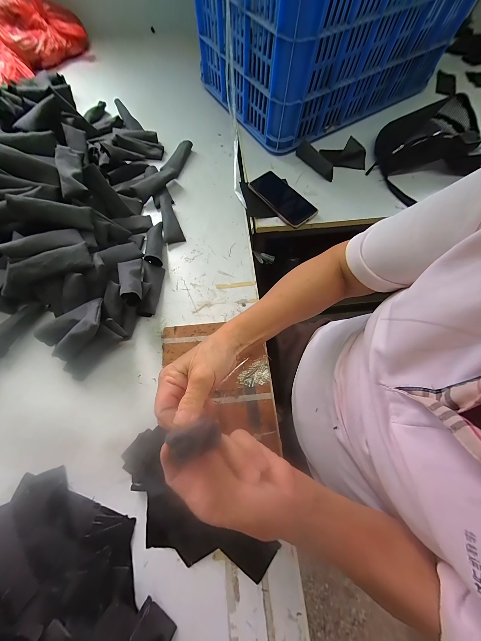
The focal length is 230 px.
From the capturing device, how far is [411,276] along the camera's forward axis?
0.231 m

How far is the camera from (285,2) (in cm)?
35.9

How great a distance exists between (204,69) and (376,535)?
101.3cm

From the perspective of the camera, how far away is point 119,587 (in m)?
0.279

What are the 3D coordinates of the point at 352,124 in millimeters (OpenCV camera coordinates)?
(304, -530, 608)

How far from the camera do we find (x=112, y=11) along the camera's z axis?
83.6cm

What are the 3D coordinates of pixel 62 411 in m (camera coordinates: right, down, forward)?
(-0.295, 0.151, 0.374)

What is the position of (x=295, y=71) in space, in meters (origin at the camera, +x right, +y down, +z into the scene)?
(0.107, -0.487, 0.441)

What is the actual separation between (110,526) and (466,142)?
3.306 ft

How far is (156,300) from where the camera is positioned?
424mm

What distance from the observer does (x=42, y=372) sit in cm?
39.3

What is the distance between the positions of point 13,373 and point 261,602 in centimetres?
51.7

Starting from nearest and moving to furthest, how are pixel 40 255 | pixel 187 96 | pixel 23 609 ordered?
1. pixel 23 609
2. pixel 40 255
3. pixel 187 96

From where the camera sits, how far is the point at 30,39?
2.117 feet

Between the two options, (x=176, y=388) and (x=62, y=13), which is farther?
(x=62, y=13)

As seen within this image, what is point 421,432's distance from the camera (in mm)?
192

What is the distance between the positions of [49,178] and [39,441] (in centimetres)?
45.0

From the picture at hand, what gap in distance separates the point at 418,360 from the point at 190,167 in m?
0.621

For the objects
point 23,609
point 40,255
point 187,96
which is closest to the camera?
point 23,609

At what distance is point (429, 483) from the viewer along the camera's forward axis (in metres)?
0.177

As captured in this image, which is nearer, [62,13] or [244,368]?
[244,368]

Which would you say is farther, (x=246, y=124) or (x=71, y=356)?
(x=246, y=124)

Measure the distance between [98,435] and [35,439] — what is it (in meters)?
0.098
